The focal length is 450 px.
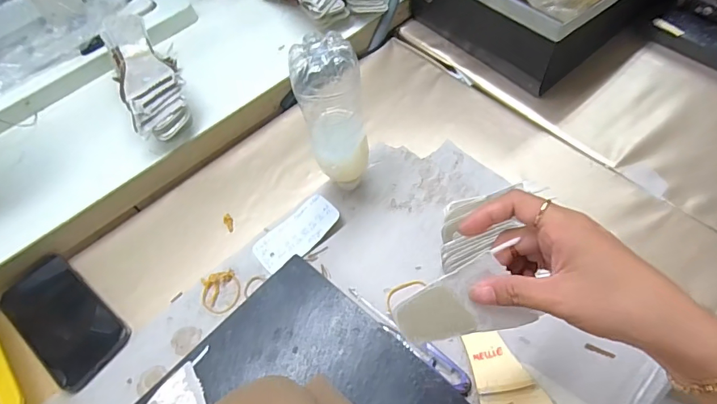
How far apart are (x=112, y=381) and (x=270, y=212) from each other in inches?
9.39

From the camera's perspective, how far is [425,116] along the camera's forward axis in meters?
0.60

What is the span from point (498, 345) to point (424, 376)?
81 millimetres

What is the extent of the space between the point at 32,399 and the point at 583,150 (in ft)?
2.20

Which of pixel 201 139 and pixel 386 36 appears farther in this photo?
pixel 386 36

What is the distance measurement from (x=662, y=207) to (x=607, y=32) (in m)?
0.26

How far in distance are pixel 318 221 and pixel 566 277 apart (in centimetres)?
30.6

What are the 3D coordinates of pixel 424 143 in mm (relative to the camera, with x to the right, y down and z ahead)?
(84, -74, 570)

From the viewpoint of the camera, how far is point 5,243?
55.2 cm

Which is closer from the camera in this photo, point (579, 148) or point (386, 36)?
point (579, 148)

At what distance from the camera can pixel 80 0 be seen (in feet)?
2.25

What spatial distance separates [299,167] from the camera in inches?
22.56

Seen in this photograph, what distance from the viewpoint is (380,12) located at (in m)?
0.65

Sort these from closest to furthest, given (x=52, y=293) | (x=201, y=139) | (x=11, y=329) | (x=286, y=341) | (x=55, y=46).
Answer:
(x=286, y=341)
(x=11, y=329)
(x=201, y=139)
(x=55, y=46)
(x=52, y=293)

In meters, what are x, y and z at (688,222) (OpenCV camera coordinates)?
(0.350, 0.021, 0.473)

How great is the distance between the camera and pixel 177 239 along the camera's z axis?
52.8 cm

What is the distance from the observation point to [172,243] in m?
0.53

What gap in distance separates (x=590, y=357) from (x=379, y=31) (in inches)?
19.94

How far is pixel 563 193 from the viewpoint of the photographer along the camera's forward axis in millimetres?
506

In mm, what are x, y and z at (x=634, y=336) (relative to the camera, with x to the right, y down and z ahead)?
(152, 74, 246)

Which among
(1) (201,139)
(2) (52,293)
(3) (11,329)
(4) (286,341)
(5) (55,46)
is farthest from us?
(2) (52,293)

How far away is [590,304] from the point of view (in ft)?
0.84

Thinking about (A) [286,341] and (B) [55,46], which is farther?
(B) [55,46]
